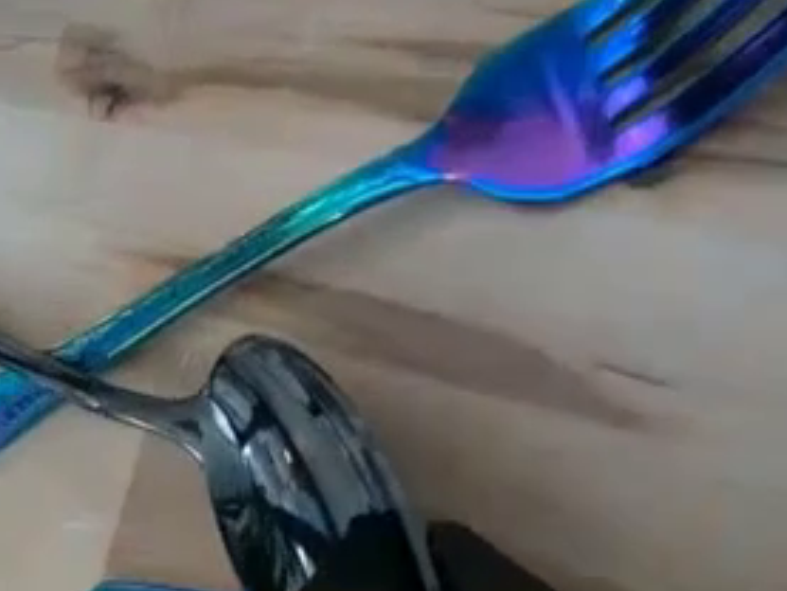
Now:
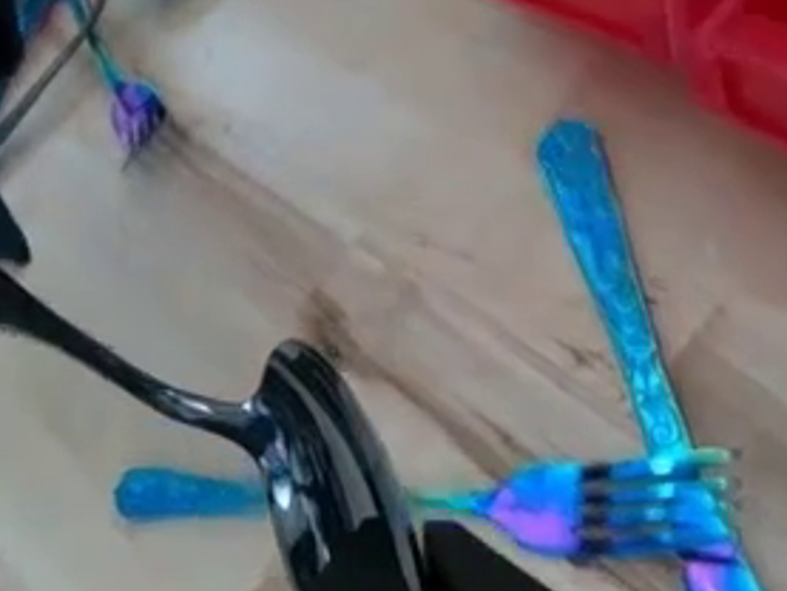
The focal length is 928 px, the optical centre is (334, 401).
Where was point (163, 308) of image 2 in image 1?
out of view
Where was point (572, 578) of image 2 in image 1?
[644, 209]
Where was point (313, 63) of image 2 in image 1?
out of view
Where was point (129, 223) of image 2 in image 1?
out of view
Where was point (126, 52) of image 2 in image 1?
out of view
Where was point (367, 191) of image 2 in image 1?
out of view
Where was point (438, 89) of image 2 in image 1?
out of view
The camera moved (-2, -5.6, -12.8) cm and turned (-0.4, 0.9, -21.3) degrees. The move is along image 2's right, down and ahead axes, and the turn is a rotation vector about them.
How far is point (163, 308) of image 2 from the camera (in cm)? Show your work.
In image 1: out of view, so can't triangulate
Estimated depth ≈ 34.9 cm
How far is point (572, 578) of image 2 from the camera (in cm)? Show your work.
In image 1: (644, 209)
Lens distortion: small
Without the rotation = (644, 209) rotated by (0.4, -0.9, 21.3) degrees = (678, 326)
Shift in y = 326 − 578 = -252 px
Pixels from centre = 326 − 401 = -75 px
Depth = (focal length × move down − pixels from centre × move ahead) / shift = (928 × (-5.6) − (-75) × (-12.8)) / (-252) = (-5196.8 − 960) / (-252) = -6156.8 / (-252) = 24.4 cm
